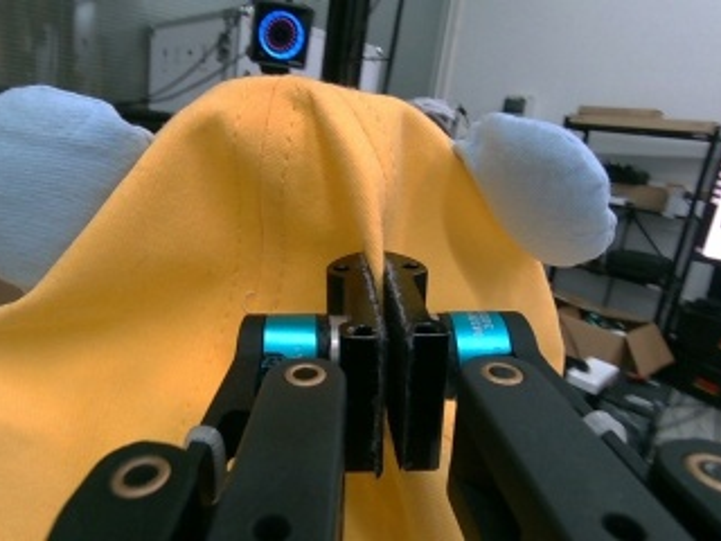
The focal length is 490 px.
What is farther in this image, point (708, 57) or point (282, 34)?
point (708, 57)

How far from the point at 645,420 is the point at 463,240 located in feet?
5.31

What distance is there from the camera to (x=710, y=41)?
102.60 inches

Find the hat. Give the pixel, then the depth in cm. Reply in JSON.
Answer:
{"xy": [183, 314], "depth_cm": 15.2}

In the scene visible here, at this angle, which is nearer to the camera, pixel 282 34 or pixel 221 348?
pixel 221 348

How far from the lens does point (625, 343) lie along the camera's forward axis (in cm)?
231.0

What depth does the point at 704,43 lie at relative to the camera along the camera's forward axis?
2.63m

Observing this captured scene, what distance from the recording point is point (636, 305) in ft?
9.55

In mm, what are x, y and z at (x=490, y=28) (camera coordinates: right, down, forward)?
(896, -1694, 3484)

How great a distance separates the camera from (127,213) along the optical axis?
13.2 cm

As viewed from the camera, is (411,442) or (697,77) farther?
(697,77)

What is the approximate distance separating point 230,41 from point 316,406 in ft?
6.52

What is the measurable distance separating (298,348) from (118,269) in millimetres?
80

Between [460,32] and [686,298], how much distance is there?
232.7cm

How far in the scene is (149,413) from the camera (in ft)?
0.45

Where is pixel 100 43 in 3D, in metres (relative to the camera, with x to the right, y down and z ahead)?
(-1.214, -1.057, 2.178)

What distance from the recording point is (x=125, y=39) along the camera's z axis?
224.5 cm

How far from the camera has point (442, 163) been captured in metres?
0.17
